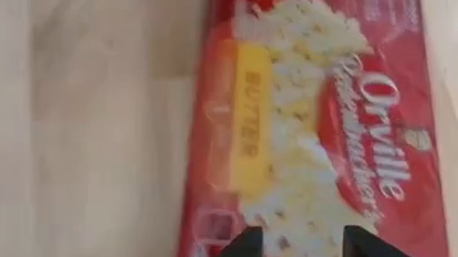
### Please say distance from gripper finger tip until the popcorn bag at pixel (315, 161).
48 mm

